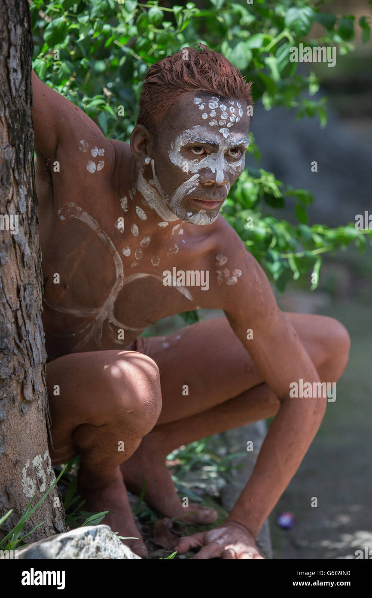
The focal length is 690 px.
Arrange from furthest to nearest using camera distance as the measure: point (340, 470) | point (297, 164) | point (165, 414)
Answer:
point (297, 164) > point (340, 470) > point (165, 414)

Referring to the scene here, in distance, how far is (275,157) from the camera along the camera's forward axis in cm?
965

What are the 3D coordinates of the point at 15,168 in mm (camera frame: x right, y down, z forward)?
(-422, -322, 1694)

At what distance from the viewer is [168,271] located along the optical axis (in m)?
2.19

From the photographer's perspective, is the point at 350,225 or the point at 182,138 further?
the point at 350,225

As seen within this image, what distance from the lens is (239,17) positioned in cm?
316

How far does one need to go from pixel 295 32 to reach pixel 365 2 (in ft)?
42.4

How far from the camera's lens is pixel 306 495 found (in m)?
3.85

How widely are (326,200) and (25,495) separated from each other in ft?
28.5

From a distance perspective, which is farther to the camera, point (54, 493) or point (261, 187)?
point (261, 187)

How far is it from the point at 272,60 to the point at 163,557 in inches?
79.2

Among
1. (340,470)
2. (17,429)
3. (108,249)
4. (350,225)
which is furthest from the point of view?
(340,470)

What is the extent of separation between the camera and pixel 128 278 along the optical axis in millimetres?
2168

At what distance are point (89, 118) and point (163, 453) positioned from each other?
4.40 ft

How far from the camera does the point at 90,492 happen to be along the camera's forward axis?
7.56 feet

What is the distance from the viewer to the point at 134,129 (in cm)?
202

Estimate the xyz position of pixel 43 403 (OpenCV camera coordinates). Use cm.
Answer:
(-39, 28, 186)

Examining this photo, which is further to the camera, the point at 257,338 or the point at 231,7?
the point at 231,7

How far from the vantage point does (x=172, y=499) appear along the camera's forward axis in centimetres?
266

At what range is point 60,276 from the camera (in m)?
2.11

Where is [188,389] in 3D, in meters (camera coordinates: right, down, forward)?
(0.01, 0.35, 2.66)

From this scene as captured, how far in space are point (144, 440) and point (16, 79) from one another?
153 cm

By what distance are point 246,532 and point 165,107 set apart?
1426 mm
